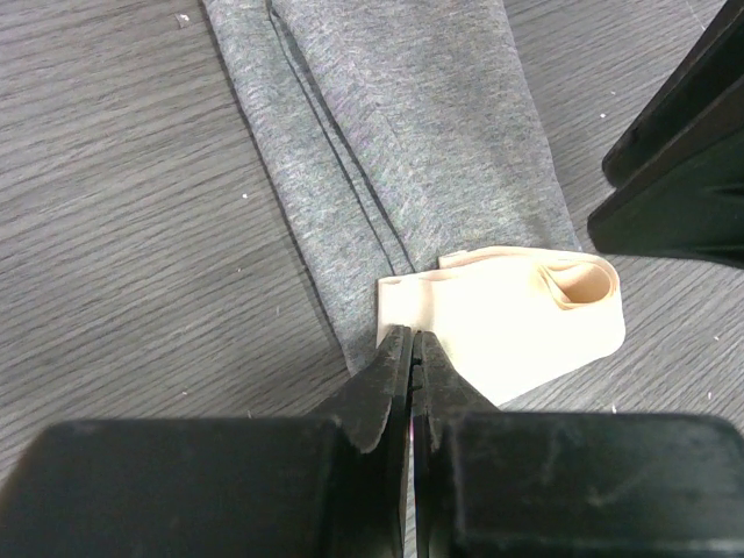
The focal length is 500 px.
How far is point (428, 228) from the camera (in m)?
0.149
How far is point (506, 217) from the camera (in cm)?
15.8
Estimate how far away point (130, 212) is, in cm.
13.1
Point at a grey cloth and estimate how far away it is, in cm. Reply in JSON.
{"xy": [383, 87], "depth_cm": 14.7}
